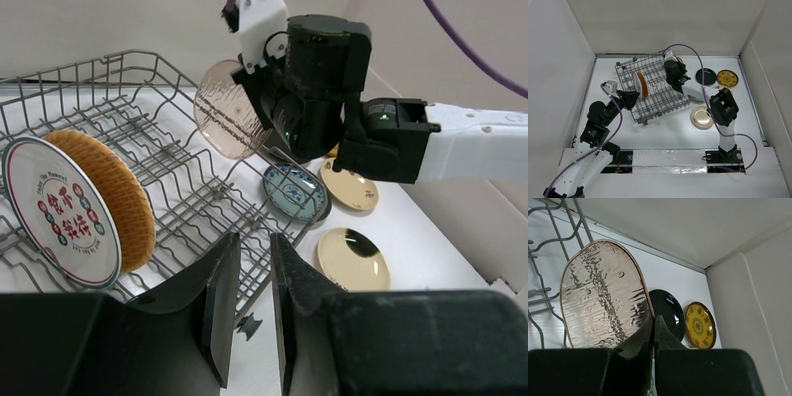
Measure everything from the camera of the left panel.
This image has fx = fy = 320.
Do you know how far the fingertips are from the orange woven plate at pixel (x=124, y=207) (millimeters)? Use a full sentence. The distance separating the orange woven plate at pixel (x=124, y=207) from the fingertips is 218 millimeters.
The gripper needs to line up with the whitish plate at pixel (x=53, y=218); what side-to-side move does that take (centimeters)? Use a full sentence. The off-center distance of the whitish plate at pixel (x=53, y=218) from the gripper centerline is 23.3 centimeters left.
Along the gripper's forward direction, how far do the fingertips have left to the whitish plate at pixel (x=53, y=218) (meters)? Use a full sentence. The whitish plate at pixel (x=53, y=218) lies ahead of the gripper tips, along the gripper axis, by 0.132 meters.
